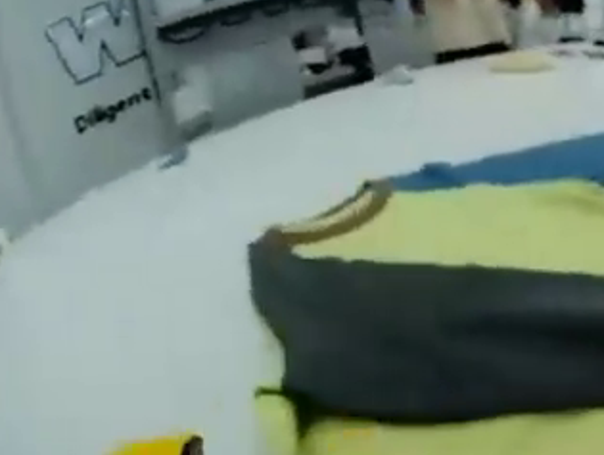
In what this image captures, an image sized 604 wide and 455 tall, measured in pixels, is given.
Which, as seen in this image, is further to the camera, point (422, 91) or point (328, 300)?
point (422, 91)

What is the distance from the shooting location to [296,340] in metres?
0.238

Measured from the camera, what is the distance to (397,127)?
63.6 cm

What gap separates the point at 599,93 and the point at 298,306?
732mm

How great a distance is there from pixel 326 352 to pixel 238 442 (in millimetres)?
72

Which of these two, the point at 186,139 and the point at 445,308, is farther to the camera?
the point at 186,139

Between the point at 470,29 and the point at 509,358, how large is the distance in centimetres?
145.2

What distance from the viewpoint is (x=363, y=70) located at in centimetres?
227.1

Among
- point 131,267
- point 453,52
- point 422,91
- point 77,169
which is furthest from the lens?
point 77,169

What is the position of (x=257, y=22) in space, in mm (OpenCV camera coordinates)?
(-378, -1392, 2563)

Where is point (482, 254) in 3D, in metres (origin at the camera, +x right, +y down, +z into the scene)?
(0.127, 0.018, 0.268)

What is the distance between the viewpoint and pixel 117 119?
238.6 centimetres

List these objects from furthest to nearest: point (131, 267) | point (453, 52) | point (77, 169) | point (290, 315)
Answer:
point (77, 169) → point (453, 52) → point (131, 267) → point (290, 315)

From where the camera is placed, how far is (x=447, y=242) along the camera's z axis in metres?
0.294

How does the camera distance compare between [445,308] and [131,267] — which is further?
[131,267]

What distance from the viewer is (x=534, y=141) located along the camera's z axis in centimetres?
45.0

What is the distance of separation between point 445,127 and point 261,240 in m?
0.355

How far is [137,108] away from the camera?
2420 mm

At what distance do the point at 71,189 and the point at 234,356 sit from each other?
101.70 inches

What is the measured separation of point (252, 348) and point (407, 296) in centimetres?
10.8

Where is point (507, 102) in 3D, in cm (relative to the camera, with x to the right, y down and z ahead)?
(35.6, -23.4, 64.6)

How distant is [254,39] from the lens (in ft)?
8.517

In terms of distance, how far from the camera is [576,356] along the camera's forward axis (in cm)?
16.3
